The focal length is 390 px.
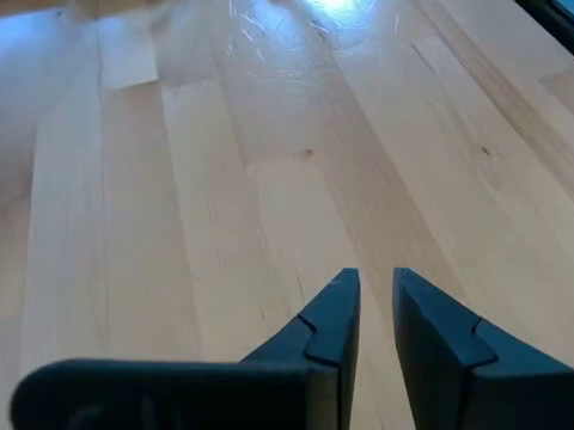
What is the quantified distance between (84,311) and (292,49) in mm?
253

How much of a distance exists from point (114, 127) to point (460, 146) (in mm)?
254

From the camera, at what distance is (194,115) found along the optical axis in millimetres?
301

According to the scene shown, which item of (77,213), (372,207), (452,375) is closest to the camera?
(452,375)

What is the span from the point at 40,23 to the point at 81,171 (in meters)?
0.20

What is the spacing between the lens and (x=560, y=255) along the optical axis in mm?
207

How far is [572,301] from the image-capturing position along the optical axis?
193mm

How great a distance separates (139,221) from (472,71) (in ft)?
0.90

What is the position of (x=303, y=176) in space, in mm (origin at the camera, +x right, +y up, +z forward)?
(11, 26, 260)

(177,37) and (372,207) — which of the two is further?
(177,37)

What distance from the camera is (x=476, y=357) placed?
0.06 meters

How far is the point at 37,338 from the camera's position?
0.723 feet

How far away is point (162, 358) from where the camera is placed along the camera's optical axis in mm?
206

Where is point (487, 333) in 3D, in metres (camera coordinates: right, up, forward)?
(0.034, -0.020, 0.063)

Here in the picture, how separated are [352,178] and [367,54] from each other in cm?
13.4

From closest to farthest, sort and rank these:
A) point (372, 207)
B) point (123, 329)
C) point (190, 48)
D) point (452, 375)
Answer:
point (452, 375)
point (123, 329)
point (372, 207)
point (190, 48)

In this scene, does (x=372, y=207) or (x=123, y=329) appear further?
(x=372, y=207)

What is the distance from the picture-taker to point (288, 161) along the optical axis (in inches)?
10.55

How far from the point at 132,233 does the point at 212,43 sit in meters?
0.19

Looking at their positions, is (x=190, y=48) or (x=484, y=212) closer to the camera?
(x=484, y=212)

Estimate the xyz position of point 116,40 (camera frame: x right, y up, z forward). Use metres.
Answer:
(-0.152, 0.158, 0.364)

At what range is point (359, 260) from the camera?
0.22m

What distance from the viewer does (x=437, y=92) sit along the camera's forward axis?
0.948 feet
